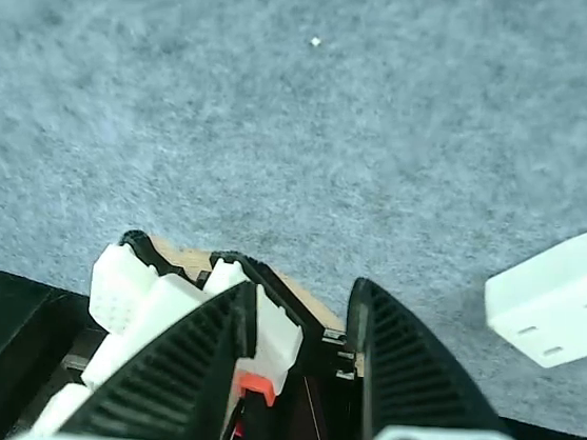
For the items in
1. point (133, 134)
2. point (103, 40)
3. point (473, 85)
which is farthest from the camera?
point (133, 134)

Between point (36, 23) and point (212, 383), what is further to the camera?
point (36, 23)

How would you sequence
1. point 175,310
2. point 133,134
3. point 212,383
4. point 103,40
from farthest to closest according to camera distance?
point 175,310, point 133,134, point 103,40, point 212,383

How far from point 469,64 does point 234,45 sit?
0.208 feet

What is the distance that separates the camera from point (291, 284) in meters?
0.203

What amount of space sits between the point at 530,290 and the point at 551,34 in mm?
75

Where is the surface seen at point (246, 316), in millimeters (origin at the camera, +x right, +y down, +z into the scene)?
(-12, 24, 117)

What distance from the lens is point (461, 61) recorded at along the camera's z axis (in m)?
0.119

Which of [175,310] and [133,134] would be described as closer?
[133,134]

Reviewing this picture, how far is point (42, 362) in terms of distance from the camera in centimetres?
27.4

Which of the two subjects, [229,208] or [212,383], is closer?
[212,383]

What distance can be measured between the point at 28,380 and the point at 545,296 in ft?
0.867

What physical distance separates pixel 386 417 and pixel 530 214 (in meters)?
0.090

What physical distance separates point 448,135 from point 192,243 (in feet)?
0.368

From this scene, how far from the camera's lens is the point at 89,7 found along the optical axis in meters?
0.138

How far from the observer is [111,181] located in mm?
189

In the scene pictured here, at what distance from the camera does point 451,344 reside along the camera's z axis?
0.200 meters

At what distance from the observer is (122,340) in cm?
19.6

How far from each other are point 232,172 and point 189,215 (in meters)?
0.032

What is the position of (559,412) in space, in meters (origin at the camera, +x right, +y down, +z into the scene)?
(0.117, 0.084, 0.211)

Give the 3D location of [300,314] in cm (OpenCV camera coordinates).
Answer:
(0.3, 4.3, 21.8)

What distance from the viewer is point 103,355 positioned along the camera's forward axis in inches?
7.57

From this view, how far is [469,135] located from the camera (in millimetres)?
132
